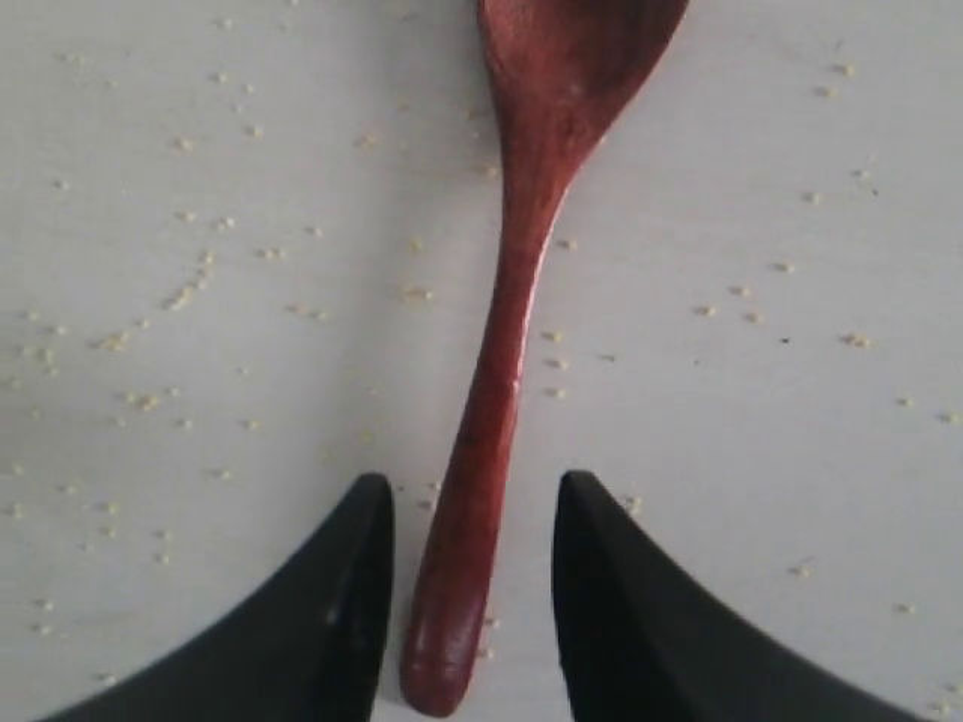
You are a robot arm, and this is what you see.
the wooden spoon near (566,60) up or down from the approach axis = up
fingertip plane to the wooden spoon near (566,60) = 5.0 centimeters
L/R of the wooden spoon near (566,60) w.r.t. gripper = right
